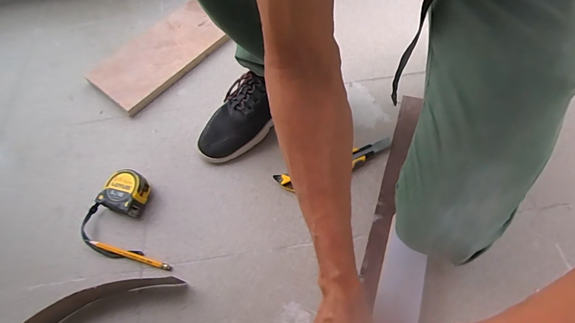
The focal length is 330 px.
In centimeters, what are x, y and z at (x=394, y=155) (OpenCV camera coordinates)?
(18.0, -0.9, 55.6)

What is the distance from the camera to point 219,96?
647mm

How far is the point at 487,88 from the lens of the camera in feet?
1.169

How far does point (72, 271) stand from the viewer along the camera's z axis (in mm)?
510

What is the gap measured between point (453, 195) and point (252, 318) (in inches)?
11.86

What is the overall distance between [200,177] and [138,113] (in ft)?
0.641

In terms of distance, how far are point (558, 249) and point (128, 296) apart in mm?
620

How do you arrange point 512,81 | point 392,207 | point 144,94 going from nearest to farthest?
point 512,81
point 392,207
point 144,94

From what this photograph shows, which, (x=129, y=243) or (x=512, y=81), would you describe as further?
(x=129, y=243)

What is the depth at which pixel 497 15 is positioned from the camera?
1.127 ft

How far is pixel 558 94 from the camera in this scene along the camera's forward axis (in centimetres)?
34.2

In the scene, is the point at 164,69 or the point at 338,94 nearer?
the point at 338,94

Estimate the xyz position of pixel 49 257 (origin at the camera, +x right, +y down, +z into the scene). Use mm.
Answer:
(-379, 153, 529)

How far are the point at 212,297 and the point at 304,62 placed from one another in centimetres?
35.4

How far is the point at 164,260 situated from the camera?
1.633ft

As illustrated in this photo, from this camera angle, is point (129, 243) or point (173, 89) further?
point (173, 89)

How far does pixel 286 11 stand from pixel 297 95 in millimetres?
74

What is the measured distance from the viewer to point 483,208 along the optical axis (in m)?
0.356

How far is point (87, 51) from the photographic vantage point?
0.731 meters

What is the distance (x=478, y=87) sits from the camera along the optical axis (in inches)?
14.25

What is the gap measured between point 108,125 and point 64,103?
4.48 inches

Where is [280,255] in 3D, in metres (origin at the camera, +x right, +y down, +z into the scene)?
(-0.011, 0.141, 0.498)

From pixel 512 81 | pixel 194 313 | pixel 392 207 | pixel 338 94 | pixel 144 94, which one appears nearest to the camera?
pixel 338 94
